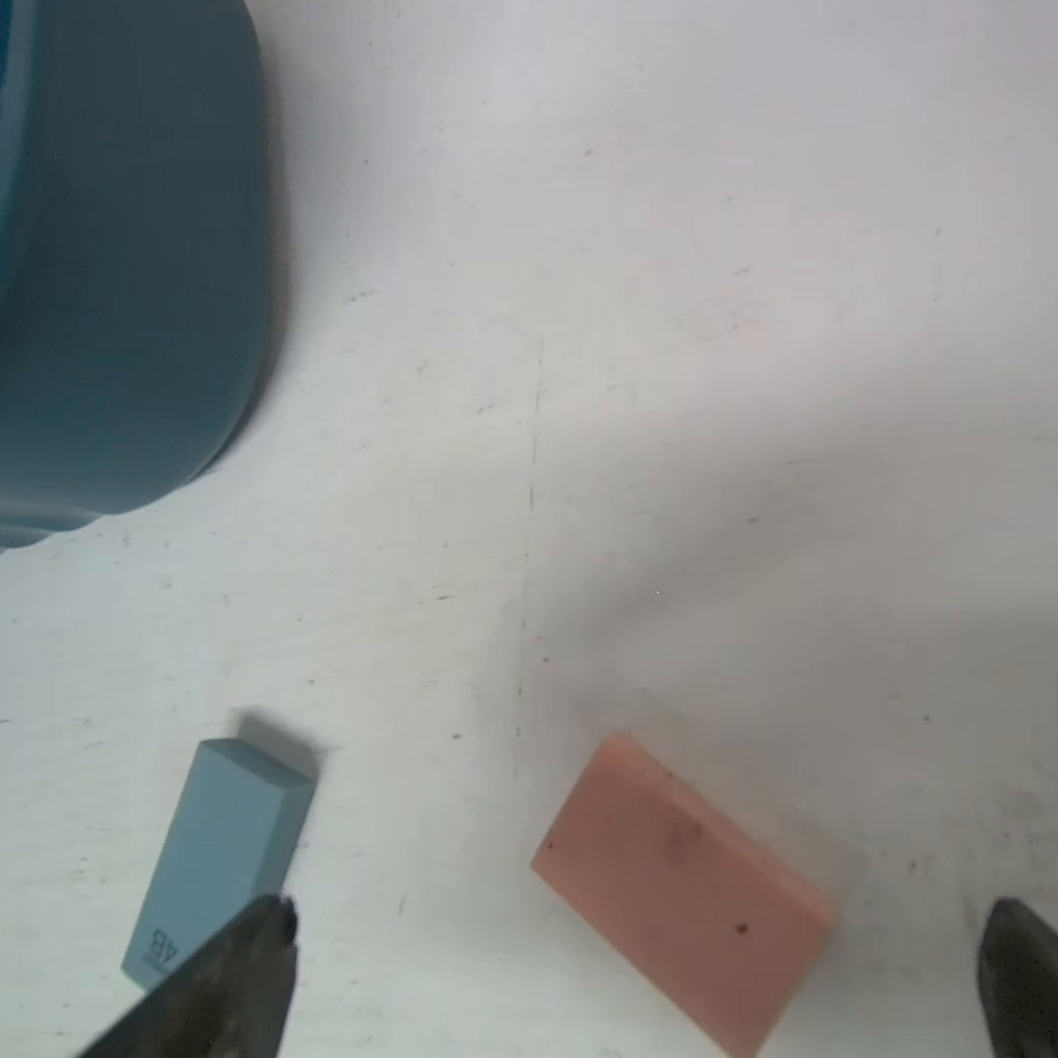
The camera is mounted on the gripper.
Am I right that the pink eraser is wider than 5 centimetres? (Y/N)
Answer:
N.
